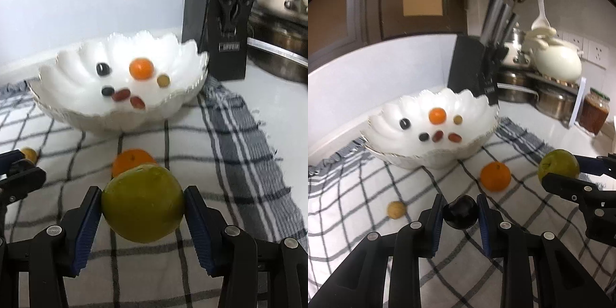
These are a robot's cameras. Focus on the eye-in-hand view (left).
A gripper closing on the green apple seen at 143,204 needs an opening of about 1.8 in.
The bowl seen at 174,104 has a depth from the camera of 9.4 in.
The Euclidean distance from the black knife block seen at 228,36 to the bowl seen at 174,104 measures 7.5 in.
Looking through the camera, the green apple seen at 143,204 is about 4.0 in away.
